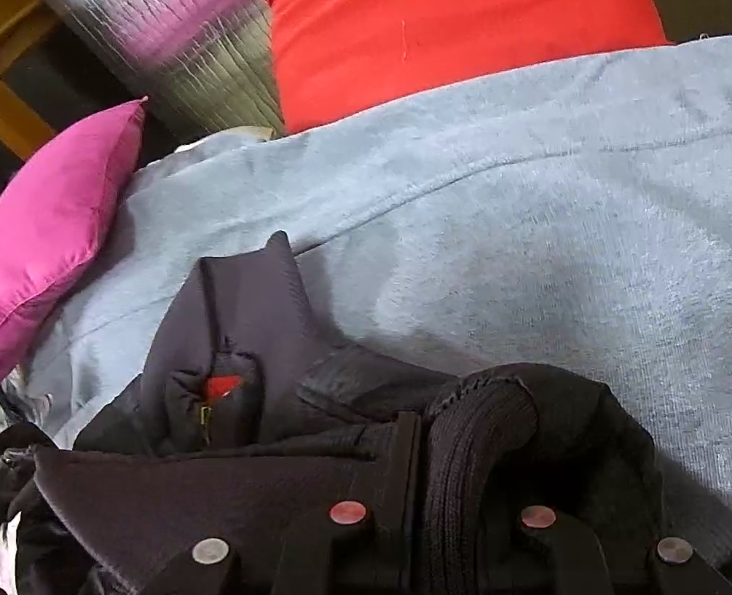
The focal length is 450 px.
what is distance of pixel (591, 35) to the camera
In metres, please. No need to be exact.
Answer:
0.29 metres
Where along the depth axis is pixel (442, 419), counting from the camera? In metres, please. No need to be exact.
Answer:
0.10 metres
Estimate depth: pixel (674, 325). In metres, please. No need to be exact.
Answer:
0.15 metres
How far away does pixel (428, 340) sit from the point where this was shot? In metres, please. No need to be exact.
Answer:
0.22 metres
